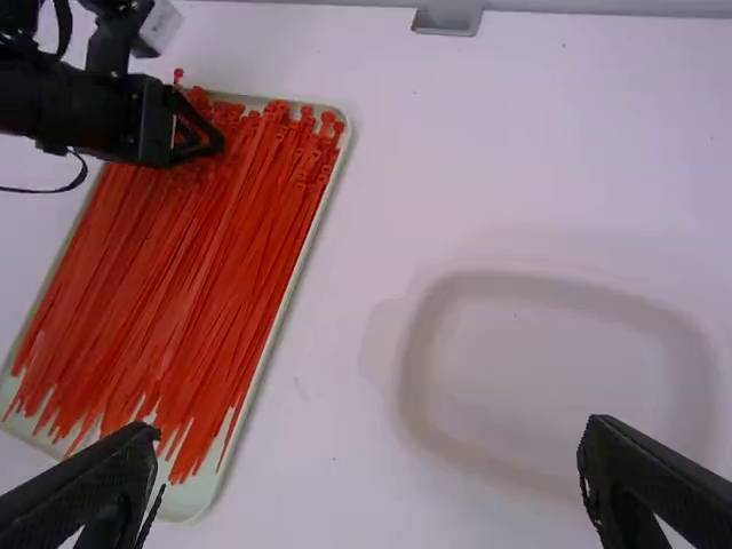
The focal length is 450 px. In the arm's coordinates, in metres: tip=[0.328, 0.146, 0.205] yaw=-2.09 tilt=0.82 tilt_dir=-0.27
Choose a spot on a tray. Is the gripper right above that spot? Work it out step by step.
Tray: pixel (187, 500)
Going straight down, the gripper lands at: (459, 438)
Error right in the image ≈ -0.212 m
Error up in the image ≈ -0.045 m
Image right, in the arm's axes = (cos(yaw), sin(yaw)) = (cos(-2.09), sin(-2.09)) = (-0.496, -0.868)
Image up, in the arm's axes = (-sin(yaw), cos(yaw)) = (0.868, -0.496)
Move = error right × image right + error up × image up = -0.212 × (-0.496, -0.868) + (-0.045) × (0.868, -0.496) = (0.066, 0.206) m
New position = tip + move = (0.328, 0.146) + (0.066, 0.206) = (0.394, 0.352) m
Length of the move = √(0.066² + 0.206²) = 0.216 m
Lined up (within 0.02 m)? 0.216 ≥ 0.02, so no
